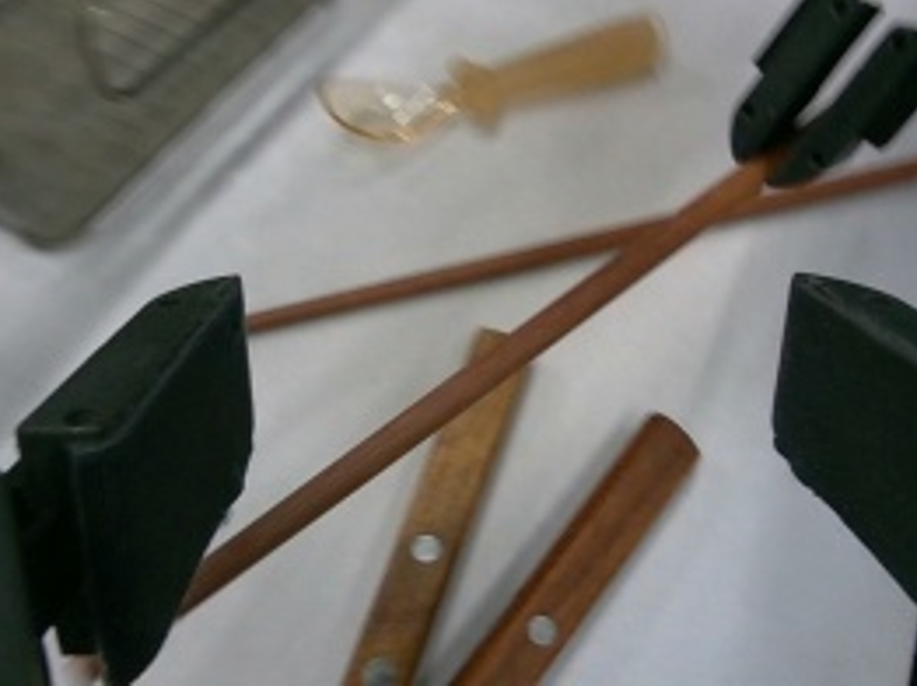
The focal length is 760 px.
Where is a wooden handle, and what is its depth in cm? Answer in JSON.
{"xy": [519, 649], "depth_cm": 15.8}
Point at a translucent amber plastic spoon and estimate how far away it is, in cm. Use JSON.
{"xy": [390, 113], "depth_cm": 25.7}
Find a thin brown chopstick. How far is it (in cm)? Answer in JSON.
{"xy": [540, 257], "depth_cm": 22.6}
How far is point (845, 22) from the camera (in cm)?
15.2
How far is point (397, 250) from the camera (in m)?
0.23
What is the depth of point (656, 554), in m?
0.18
